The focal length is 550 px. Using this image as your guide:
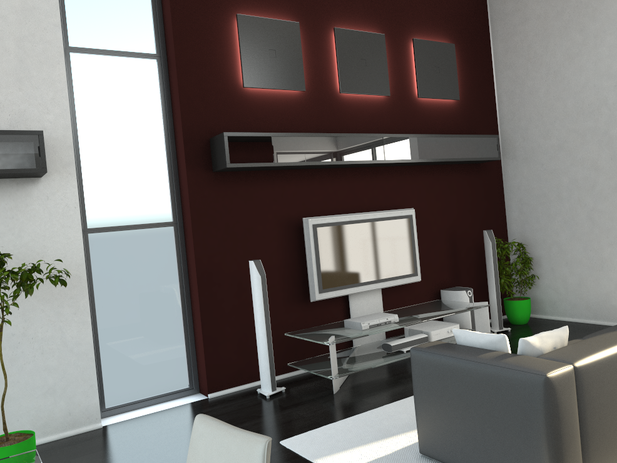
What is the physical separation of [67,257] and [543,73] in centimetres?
555

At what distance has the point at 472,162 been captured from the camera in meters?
6.74

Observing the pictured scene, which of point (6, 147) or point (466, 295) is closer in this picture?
point (6, 147)

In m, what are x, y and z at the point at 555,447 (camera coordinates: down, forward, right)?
(0.99, 2.54, 1.13)

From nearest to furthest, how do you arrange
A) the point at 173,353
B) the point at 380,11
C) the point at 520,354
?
1. the point at 520,354
2. the point at 173,353
3. the point at 380,11

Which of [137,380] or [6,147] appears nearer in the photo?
[6,147]

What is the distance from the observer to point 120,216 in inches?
187

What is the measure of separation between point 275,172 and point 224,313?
1419 mm

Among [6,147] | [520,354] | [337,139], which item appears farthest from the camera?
[337,139]

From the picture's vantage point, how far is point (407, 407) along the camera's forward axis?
4.13 meters

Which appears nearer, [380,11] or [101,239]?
[101,239]

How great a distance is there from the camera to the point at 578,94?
6200 millimetres

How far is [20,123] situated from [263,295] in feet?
7.55

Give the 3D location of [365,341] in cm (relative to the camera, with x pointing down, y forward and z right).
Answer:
(114, 575, 59)

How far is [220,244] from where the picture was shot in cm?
500

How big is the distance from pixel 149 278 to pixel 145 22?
226 cm

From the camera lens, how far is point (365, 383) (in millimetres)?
4843

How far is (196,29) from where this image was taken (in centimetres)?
494

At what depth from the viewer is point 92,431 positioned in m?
4.30

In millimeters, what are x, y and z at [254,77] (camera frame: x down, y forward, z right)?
(-1440, 5182, -499)

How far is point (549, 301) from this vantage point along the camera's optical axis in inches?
265

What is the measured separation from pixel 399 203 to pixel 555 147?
80.0 inches

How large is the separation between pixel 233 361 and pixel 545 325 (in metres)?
3.69
